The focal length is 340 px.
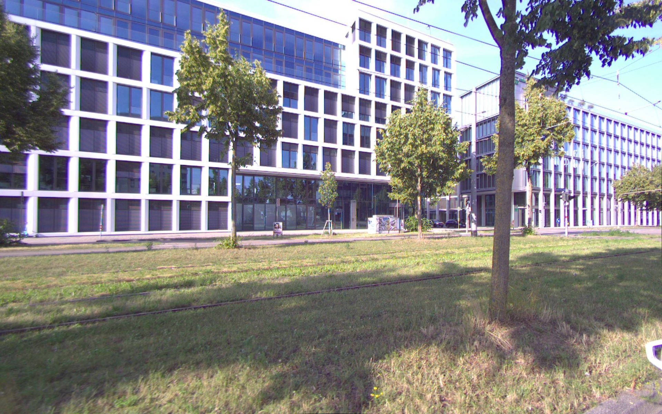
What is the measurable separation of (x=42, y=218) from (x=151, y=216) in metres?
8.06

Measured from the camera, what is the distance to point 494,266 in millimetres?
3820

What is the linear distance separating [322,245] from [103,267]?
766 centimetres

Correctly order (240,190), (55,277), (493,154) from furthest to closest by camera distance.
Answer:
(240,190) → (55,277) → (493,154)

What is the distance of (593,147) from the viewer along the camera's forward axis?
77.9 metres

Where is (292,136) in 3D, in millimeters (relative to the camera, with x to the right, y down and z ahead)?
(-4819, -8236, 39825)

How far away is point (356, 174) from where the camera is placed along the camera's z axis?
4445 cm

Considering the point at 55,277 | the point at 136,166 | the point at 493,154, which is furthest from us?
the point at 136,166

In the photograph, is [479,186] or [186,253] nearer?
[186,253]

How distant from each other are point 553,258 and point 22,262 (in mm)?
15291

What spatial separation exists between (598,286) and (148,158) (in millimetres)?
35005

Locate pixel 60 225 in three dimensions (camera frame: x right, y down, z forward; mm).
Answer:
(-23497, 1302, 29165)

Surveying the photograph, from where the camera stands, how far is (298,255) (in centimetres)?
1168

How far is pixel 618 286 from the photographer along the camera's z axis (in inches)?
245

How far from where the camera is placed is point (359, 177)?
45.0m

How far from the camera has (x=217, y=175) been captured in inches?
1416

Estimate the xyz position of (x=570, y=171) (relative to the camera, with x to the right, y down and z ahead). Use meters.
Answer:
(50.83, -7.90, 72.71)

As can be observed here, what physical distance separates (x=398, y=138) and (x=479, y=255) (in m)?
8.38

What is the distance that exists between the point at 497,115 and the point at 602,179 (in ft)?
322

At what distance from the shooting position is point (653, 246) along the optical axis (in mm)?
14168

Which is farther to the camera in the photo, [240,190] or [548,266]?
[240,190]

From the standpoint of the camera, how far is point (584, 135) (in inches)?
2992

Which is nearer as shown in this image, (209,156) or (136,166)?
(136,166)
